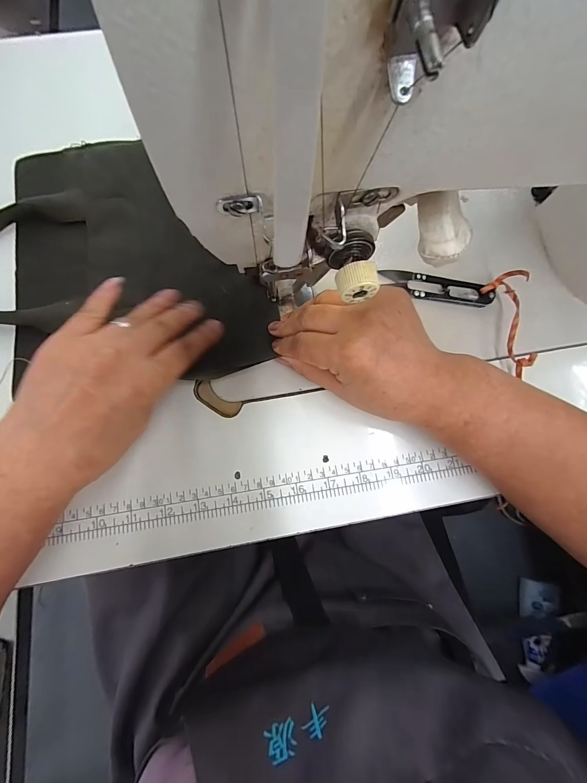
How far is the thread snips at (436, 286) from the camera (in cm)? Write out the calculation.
Endpoints: (381, 281), (495, 297)
Physical size ≈ 10.2 cm
Size in the image = √((495 - 381)² + (297 - 281)²) = 115 px
Focal length ≈ 320 px
Depth = focal length × physical size / size in the image = 320 × 10.2 / 115 = 28.4 cm
